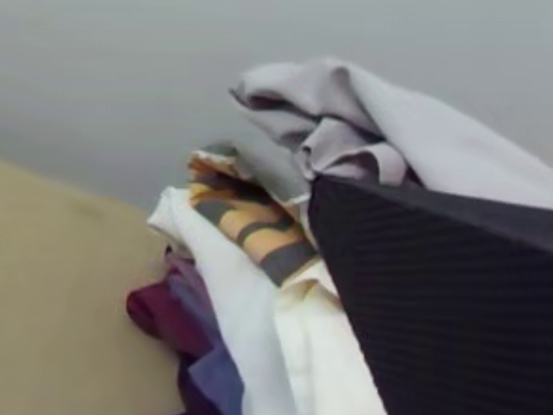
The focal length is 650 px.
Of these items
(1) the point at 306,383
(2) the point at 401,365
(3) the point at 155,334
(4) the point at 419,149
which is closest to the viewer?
(2) the point at 401,365

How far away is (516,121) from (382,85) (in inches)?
16.32

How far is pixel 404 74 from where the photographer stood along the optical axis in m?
0.635

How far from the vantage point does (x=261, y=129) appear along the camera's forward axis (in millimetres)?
381

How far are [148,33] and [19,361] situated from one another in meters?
0.347

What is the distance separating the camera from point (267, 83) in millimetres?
369

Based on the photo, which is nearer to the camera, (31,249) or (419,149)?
(419,149)

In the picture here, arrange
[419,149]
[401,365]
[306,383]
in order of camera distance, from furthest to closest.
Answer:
[419,149]
[306,383]
[401,365]

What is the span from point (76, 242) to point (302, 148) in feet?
0.746

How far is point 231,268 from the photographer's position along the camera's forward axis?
0.335 meters

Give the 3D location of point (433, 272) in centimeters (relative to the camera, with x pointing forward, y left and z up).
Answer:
(8.1, -2.0, -0.9)

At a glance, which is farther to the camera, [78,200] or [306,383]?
[78,200]

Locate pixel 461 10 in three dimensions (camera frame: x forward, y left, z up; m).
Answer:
(0.619, -0.193, 0.185)

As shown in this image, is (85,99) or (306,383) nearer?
(306,383)

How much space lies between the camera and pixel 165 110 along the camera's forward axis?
60.6 cm

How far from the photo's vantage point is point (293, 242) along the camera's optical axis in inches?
12.99

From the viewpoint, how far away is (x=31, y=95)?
57.8cm

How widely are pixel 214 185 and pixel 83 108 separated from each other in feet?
0.920

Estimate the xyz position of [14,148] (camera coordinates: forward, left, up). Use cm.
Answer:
(59.6, 25.4, 5.3)

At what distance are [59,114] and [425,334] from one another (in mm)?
564

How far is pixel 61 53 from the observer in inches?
22.35

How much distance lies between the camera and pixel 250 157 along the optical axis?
333mm
